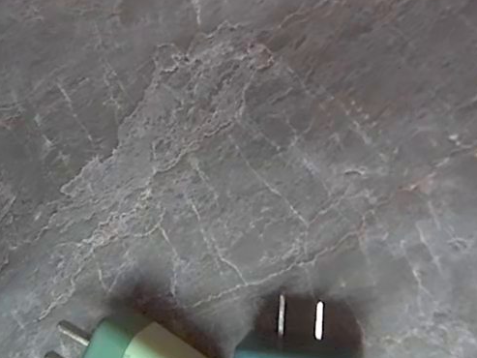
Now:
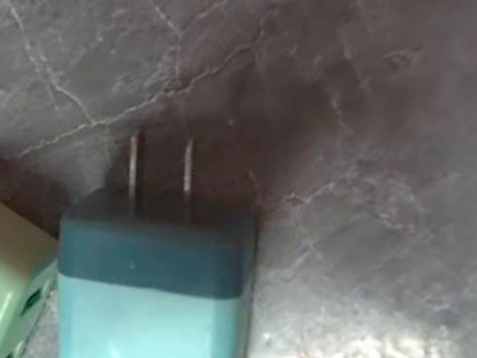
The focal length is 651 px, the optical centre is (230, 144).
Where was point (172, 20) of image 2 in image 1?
[302, 215]
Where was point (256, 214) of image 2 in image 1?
[363, 350]
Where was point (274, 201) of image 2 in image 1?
[374, 341]
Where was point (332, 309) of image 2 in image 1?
out of view
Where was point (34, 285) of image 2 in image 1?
out of view
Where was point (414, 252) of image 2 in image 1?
out of view
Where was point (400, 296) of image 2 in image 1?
out of view
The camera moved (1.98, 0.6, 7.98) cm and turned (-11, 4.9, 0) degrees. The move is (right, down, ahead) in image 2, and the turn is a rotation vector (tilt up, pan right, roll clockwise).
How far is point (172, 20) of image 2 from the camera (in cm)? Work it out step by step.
Match in image 1: (302, 215)
Lens distortion: small, but non-square pixels can throw off triangulation
Depth ≈ 15.7 cm
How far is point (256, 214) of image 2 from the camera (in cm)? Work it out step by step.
Match in image 1: (363, 350)
Lens distortion: small, but non-square pixels can throw off triangulation
Depth ≈ 15.9 cm
